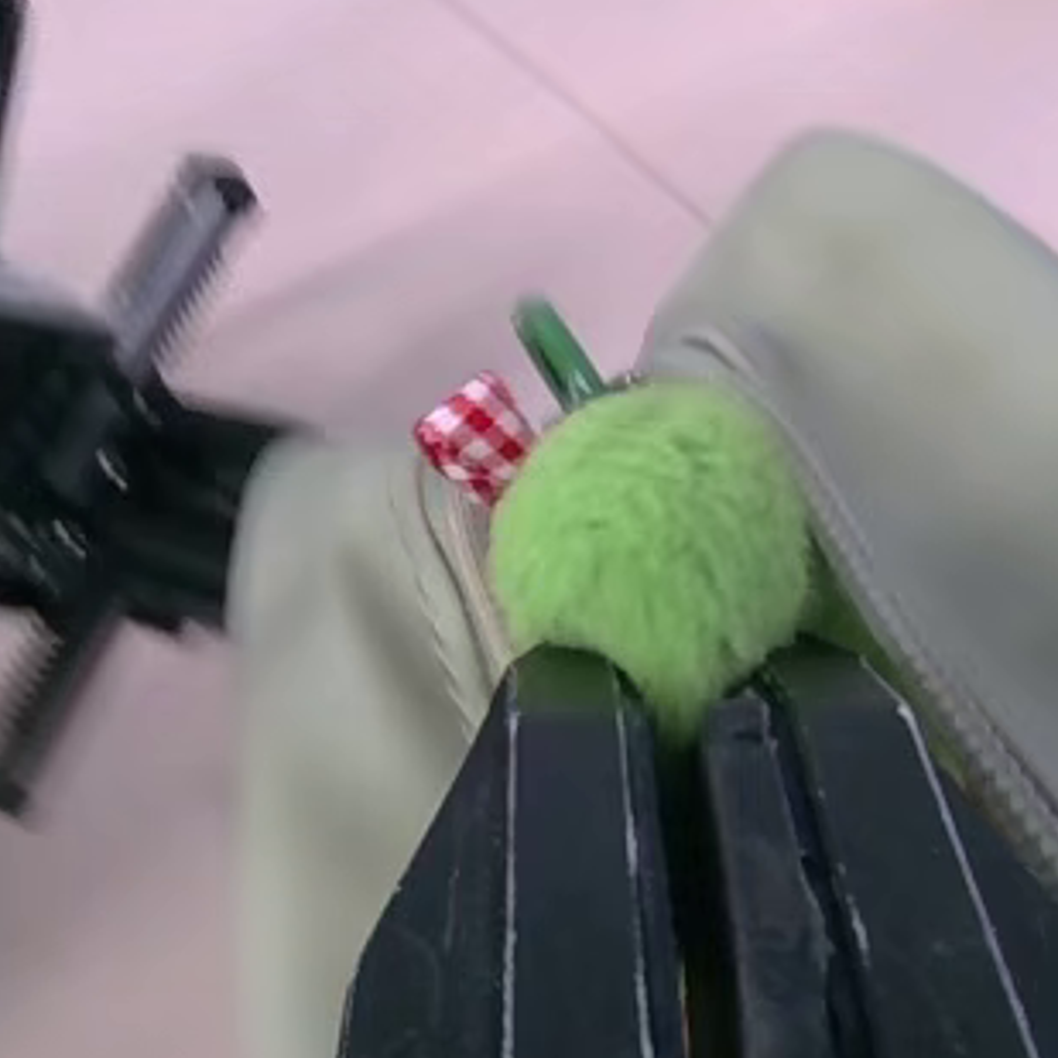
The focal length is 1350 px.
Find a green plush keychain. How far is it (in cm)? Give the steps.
Pixel: (652, 535)
Edges: (519, 477), (806, 615)
Size in pixels = √((806 - 519)² + (615 - 477)²) = 318 px
Real size ≈ 2.2 cm
Distance = focal length × real size / size in pixels = 1350 × 2.2 / 318 = 9.3 cm
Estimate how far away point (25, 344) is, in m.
0.220
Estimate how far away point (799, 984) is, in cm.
6.3
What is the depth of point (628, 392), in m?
0.100
